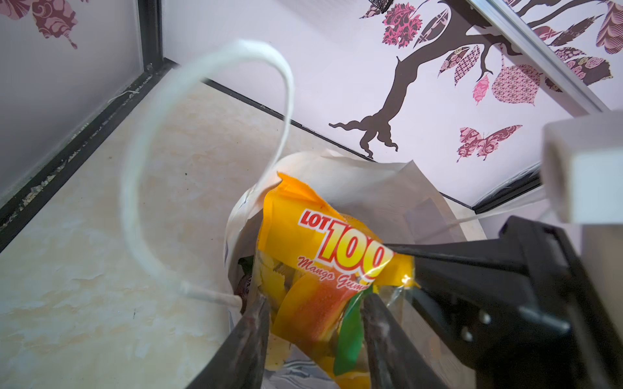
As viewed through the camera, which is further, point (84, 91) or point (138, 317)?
point (84, 91)

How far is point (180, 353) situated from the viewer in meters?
0.268

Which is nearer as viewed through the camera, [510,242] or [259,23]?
[510,242]

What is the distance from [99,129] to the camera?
39.2 cm

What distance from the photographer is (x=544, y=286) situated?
10.6 cm

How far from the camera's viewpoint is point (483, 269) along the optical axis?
0.120 m

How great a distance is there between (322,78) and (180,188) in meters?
0.410

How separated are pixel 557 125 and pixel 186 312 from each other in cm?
39.5

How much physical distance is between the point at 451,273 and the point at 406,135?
0.636 meters

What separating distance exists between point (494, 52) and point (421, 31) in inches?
7.41

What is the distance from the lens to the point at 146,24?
17.60 inches

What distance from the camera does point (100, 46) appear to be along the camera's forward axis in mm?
376

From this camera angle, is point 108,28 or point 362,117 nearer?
point 108,28

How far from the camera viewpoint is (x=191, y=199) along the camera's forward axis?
371 millimetres

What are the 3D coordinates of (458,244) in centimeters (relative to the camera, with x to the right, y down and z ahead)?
(9.1, 3.5, 13.7)

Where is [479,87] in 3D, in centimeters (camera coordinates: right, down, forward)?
(43.6, -24.2, 57.5)

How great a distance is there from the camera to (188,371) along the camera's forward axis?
0.862 feet
